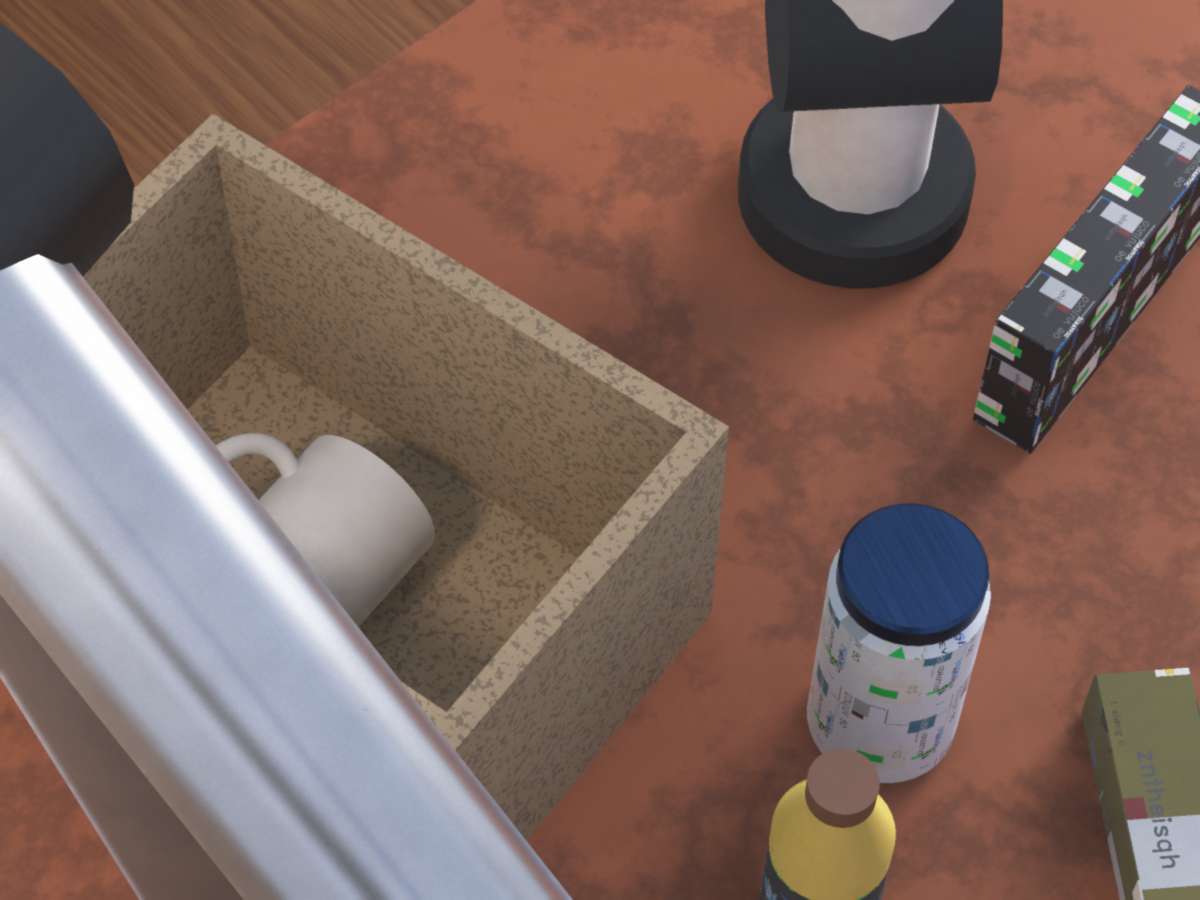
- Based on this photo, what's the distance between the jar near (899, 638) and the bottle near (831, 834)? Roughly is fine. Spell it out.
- Ten centimetres.
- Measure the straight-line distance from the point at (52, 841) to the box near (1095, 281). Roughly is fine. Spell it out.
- Fifty-seven centimetres.
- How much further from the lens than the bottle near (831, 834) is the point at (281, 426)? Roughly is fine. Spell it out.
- Twenty-seven centimetres.
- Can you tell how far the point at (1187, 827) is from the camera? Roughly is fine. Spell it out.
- One hundred twenty-four centimetres.
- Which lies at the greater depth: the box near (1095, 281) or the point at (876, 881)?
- The box near (1095, 281).
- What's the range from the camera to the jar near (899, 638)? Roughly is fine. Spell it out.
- One hundred eighteen centimetres.
